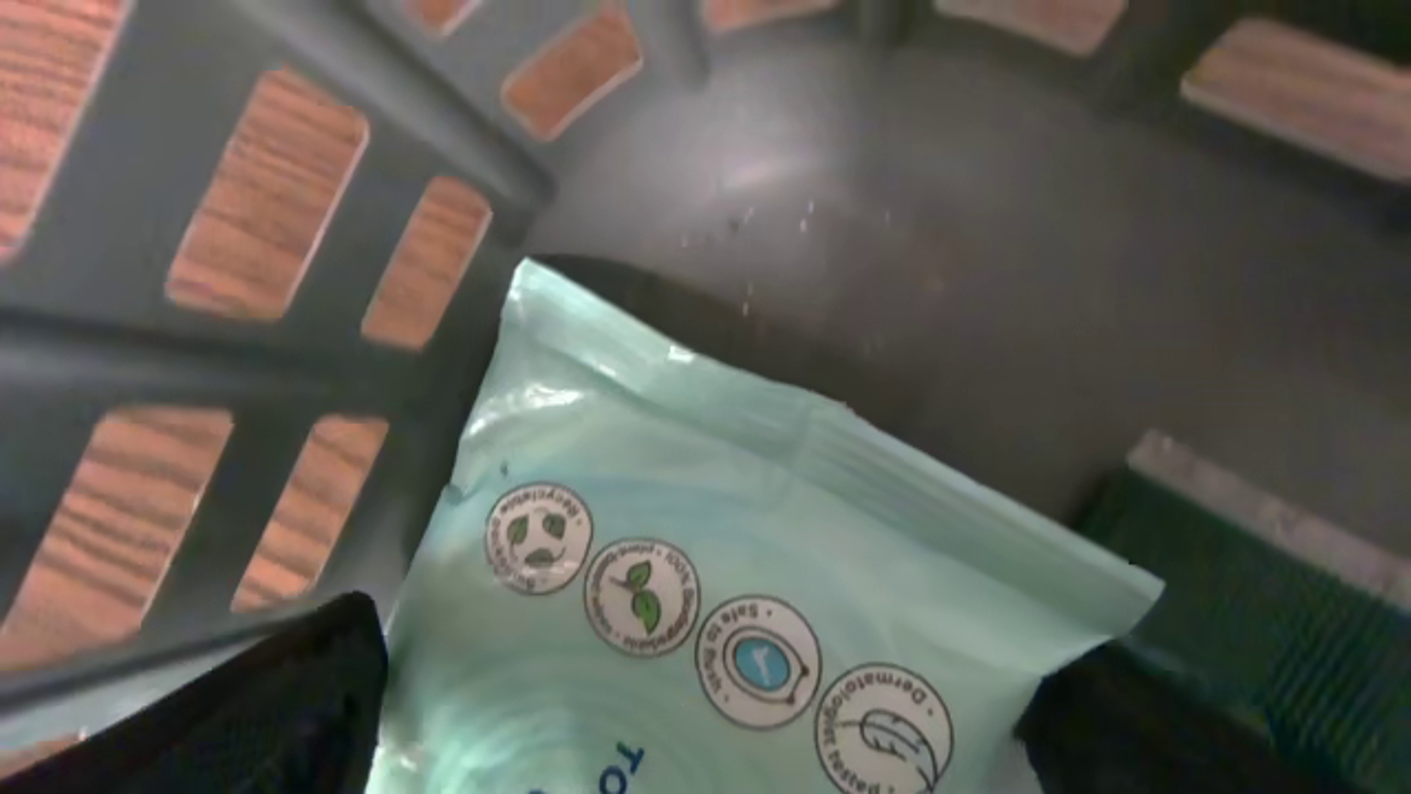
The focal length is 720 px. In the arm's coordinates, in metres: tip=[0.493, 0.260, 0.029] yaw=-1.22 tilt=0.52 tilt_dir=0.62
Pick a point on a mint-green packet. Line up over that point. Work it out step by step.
Mint-green packet: pixel (728, 605)
Going straight down, the gripper lands at: (704, 651)
Offset right in the picture ≈ 0.004 m
Offset up in the picture ≈ 0.009 m
Picture right, in the arm's axes = (cos(yaw), sin(yaw)) = (cos(-1.22), sin(-1.22)) = (0.344, -0.939)
Picture up, in the arm's axes = (-sin(yaw), cos(yaw)) = (0.939, 0.344)
Move = offset right × picture right + offset up × picture up = 0.004 × (0.344, -0.939) + 0.009 × (0.939, 0.344) = (0.010, -0.001) m
Goal = tip + move = (0.493, 0.260) + (0.010, -0.001) = (0.503, 0.259) m
Distance to move = √(0.010² + (-0.001)²) = 0.010 m
Lined up already (within 0.02 m)? 0.010 < 0.02, so yes
